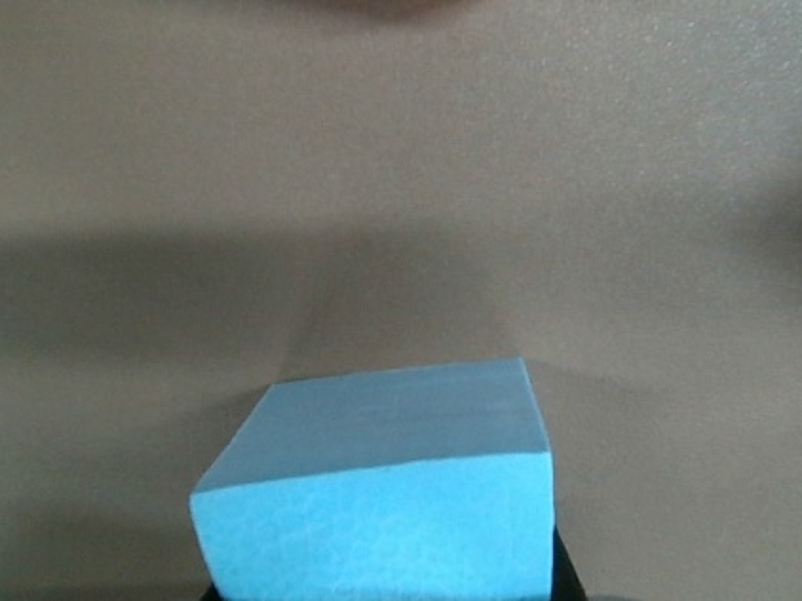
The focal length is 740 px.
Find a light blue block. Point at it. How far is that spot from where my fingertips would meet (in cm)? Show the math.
Where the fingertips would meet: at (404, 556), depth ≈ 16.4 cm
Light blue block: at (375, 512), depth ≈ 11.8 cm
Ahead = object depth - fingertip depth = 11.8 - 16.4 = -4.6 cm
Right of the fingertips ≈ -0.2 cm
Down from the fingertips ≈ -2.4 cm
Straight-line distance = √(ahead² + right² + down²) = √((-4.6)² + (-0.2)² + (-2.4)²) = 5.2 cm
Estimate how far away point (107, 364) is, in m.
0.18
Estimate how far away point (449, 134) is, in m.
0.17
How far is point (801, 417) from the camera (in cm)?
17.4
